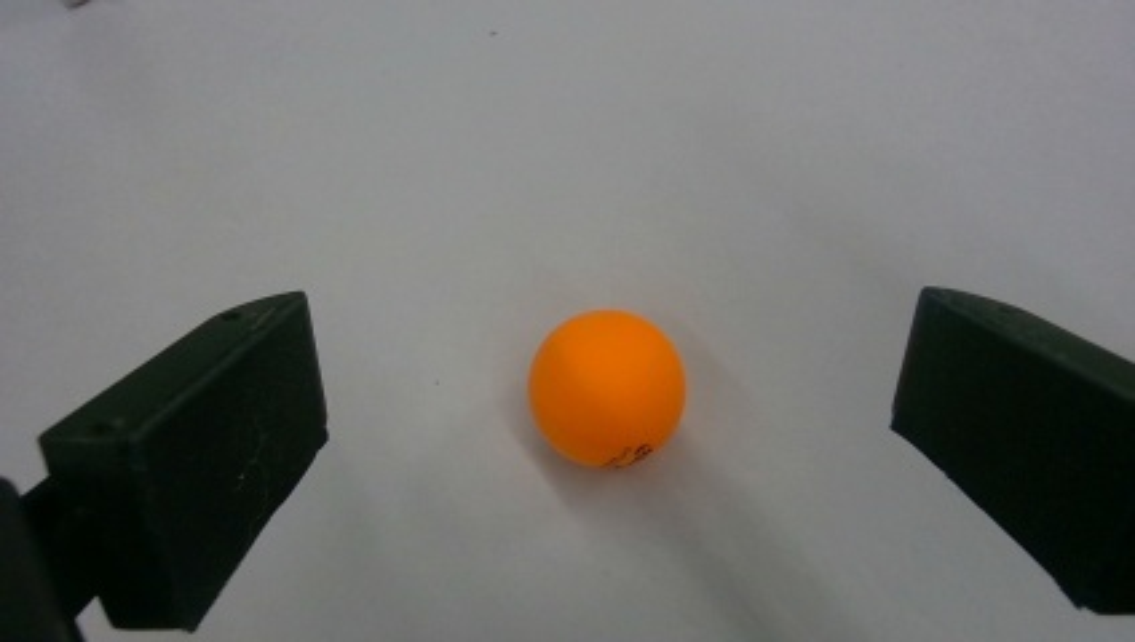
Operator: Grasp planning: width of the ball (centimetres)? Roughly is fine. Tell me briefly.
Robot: Probably around 4 cm.
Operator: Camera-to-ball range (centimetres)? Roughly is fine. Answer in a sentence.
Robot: The depth is 13 cm.
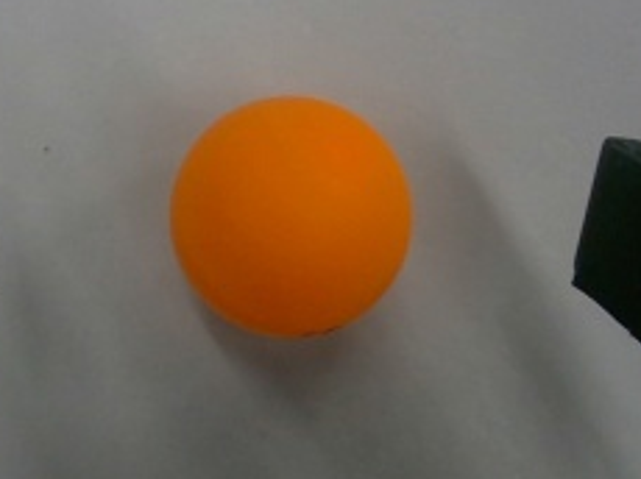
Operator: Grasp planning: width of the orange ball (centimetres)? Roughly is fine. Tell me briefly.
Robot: Probably around 4 cm.
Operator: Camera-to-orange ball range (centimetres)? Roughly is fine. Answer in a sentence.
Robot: The depth is 9 cm.
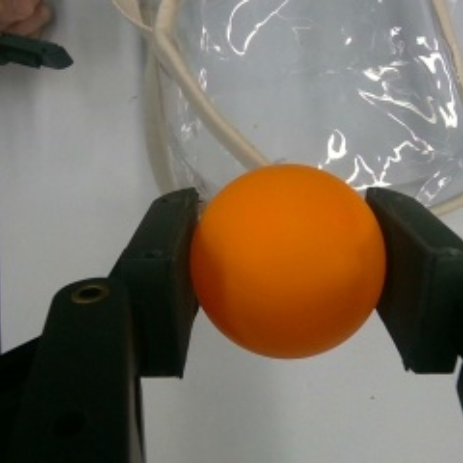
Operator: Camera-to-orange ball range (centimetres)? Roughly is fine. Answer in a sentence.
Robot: The depth is 8 cm.
